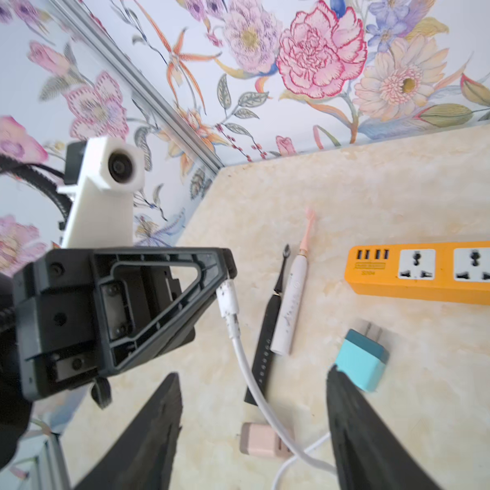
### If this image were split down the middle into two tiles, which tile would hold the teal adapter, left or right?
right

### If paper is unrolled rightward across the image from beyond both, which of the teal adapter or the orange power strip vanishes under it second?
the orange power strip

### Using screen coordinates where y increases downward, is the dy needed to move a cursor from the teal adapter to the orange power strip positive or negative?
negative

